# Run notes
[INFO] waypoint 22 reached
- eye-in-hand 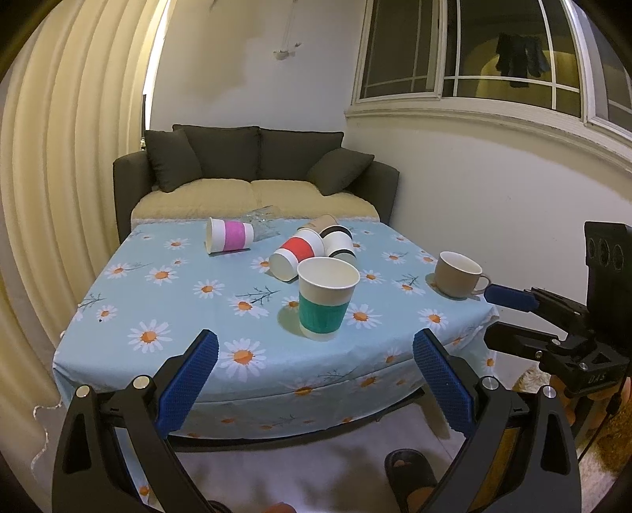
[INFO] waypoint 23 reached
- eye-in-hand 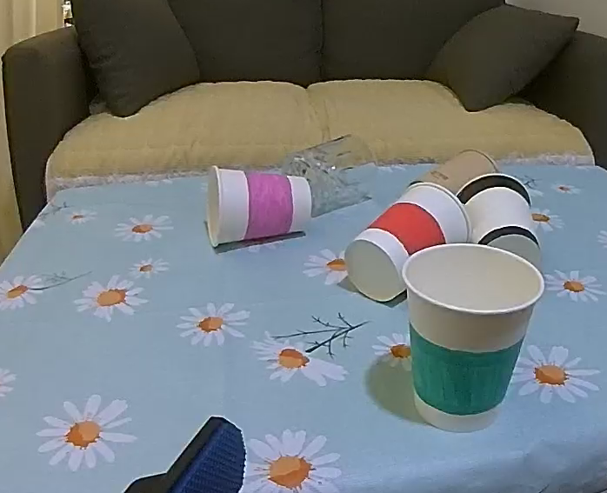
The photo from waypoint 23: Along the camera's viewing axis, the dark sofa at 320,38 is 141.9 cm out.
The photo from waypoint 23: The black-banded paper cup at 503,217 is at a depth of 41.8 cm.
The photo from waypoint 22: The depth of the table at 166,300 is 32.0 cm.
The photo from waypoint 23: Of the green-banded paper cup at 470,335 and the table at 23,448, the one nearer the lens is the green-banded paper cup.
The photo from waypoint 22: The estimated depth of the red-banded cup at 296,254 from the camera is 40.4 cm.
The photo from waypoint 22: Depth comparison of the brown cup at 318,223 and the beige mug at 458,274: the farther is the brown cup.
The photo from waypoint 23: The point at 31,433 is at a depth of 29.7 cm.
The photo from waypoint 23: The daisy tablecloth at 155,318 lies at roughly 40.8 cm from the camera.
